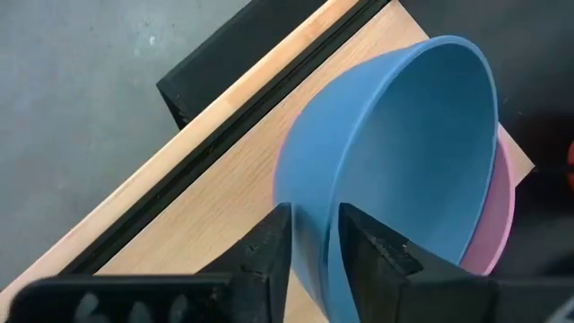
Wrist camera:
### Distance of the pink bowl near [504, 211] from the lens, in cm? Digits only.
18.1

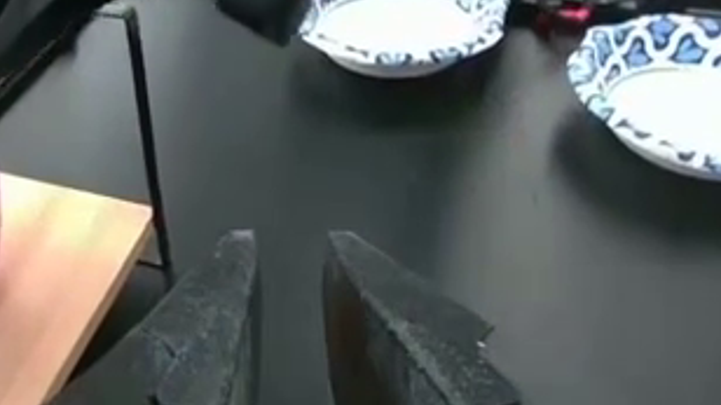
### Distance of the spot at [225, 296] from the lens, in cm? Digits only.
8.2

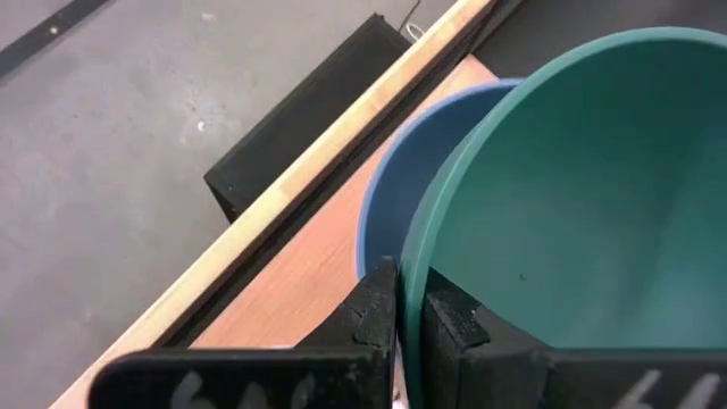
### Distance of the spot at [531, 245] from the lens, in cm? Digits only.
13.1

